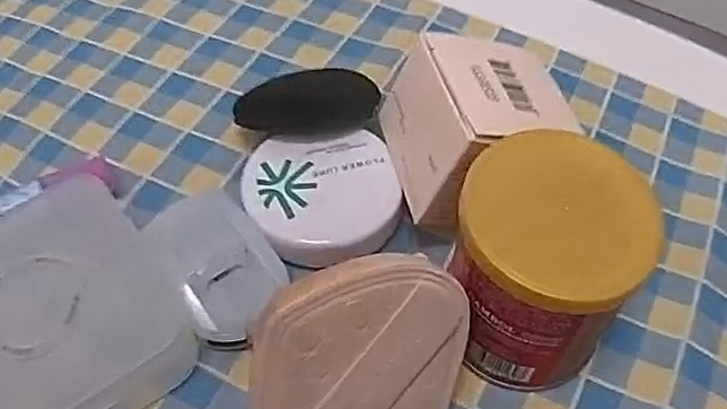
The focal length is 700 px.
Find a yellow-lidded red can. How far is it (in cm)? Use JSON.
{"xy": [552, 240], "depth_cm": 17.3}
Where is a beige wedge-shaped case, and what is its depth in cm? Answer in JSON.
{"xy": [351, 364], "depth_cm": 17.9}
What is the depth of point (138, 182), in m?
0.26
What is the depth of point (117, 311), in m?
0.20
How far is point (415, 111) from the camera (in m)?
0.23
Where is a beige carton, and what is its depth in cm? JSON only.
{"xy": [474, 102], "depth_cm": 20.6}
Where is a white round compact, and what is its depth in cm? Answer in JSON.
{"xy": [321, 193], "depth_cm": 23.5}
